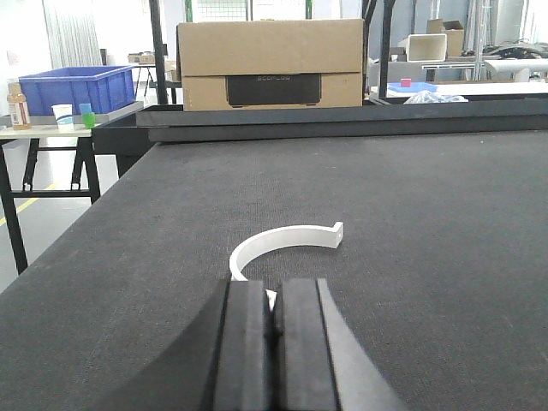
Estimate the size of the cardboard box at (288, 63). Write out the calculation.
True size ≈ 45.7 cm
Edge pixels: (181, 66), (361, 62)
Apparent size = √((361 - 181)² + (66 - 62)²) = 180 px
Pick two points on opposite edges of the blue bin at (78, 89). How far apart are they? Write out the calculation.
True size ≈ 44.7 cm
Edge pixels: (23, 92), (133, 88)
Apparent size = √((133 - 23)² + (92 - 88)²) = 110 px
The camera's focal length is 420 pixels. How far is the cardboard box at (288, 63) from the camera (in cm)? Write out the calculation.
Depth = focal length × true size / apparent size = 420 × 45.7 / 180 = 106.6 cm
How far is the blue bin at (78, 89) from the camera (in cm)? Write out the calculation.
Depth = focal length × true size / apparent size = 420 × 44.7 / 110 = 170.7 cm
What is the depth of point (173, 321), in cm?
38.3
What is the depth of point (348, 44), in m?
1.062
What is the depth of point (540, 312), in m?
0.374
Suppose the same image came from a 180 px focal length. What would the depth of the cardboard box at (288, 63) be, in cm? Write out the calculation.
Depth = focal length × true size / apparent size = 180 × 45.7 / 180 = 45.7 cm
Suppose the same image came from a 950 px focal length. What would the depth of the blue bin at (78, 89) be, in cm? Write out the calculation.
Depth = focal length × true size / apparent size = 950 × 44.7 / 110 = 386.0 cm
